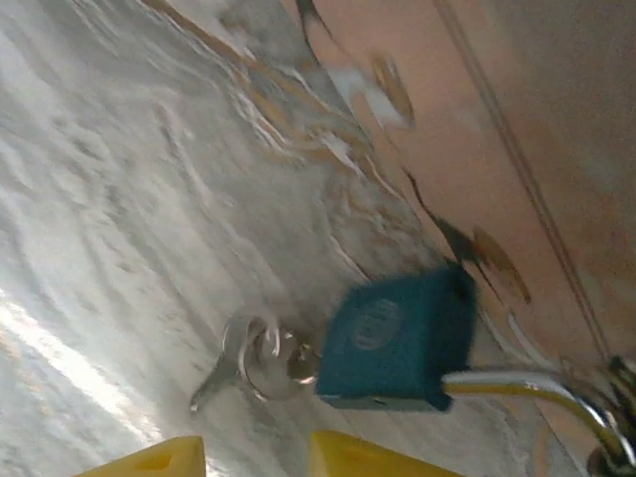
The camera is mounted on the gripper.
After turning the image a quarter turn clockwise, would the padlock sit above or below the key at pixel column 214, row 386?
Below
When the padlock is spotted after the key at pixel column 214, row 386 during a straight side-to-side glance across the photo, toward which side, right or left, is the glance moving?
Right
